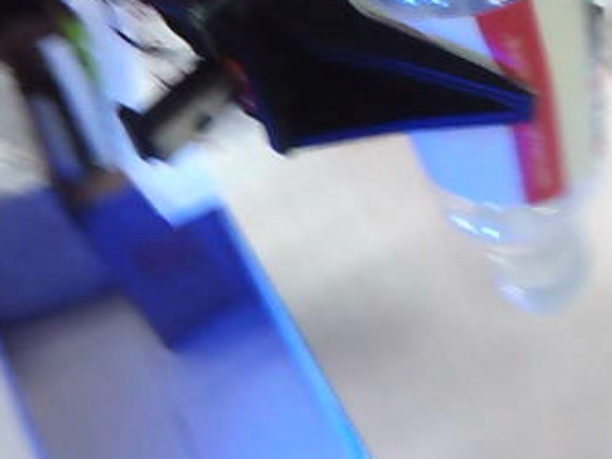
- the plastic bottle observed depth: 21 cm
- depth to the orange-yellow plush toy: no orange-yellow plush toy in view
